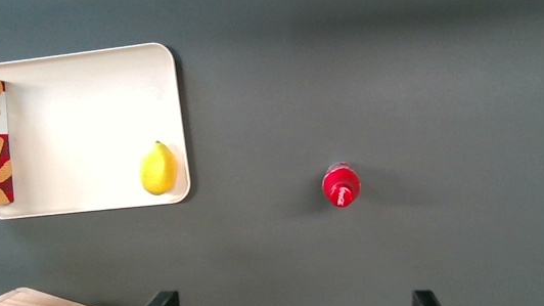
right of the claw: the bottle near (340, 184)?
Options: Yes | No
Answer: Yes
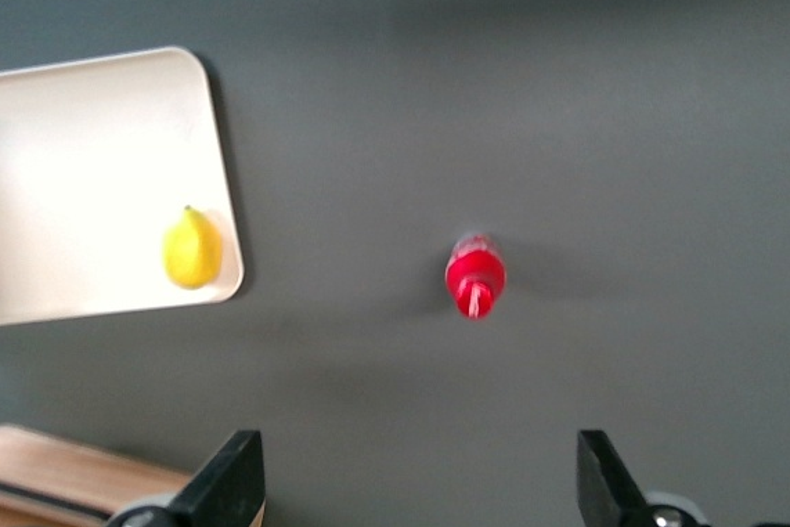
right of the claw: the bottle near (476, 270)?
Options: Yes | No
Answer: Yes
